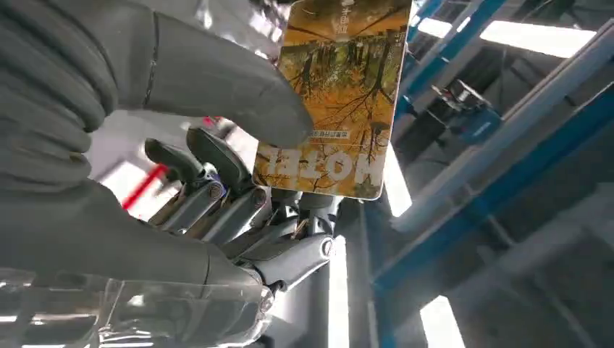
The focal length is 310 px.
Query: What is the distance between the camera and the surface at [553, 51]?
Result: 211.9 centimetres
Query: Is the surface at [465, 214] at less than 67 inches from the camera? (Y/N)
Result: N
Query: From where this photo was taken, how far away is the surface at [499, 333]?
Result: 183.2 centimetres
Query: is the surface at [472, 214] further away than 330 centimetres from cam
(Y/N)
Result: N
